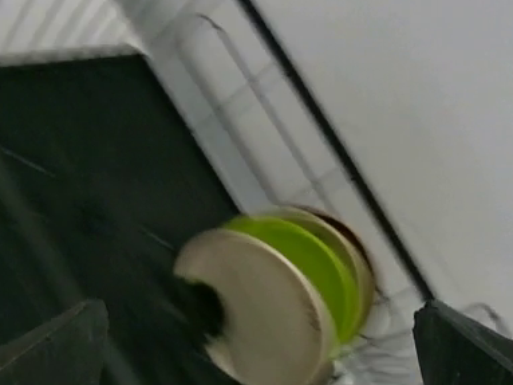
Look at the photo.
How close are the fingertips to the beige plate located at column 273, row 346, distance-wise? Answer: 0.30 m, roughly.
